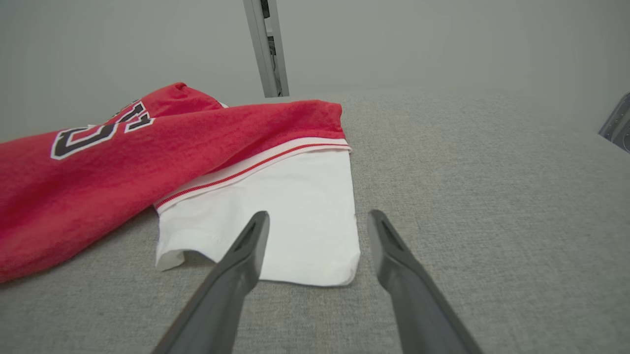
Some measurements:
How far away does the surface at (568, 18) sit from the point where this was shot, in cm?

51.8

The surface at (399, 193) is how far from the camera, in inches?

7.0

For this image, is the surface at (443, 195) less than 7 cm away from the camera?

nope

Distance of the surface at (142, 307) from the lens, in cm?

12.8

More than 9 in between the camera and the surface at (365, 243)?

nope

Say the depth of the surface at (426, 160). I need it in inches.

8.2

